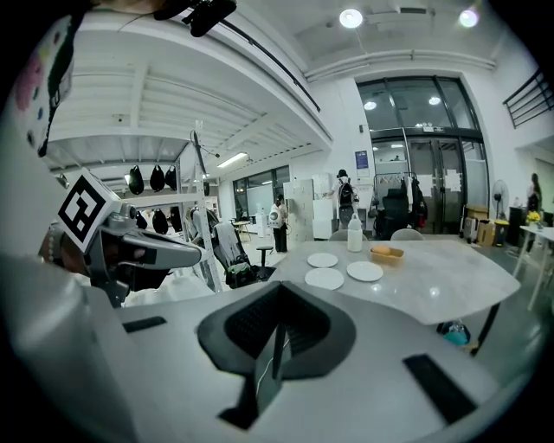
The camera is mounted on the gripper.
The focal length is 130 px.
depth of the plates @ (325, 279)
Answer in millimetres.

472

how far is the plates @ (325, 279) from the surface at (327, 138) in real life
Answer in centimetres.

340.7

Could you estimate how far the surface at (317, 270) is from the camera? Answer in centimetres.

54.1

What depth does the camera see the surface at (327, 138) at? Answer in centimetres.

287.1

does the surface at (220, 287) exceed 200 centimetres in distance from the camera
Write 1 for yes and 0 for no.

0

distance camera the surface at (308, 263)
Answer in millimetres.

634

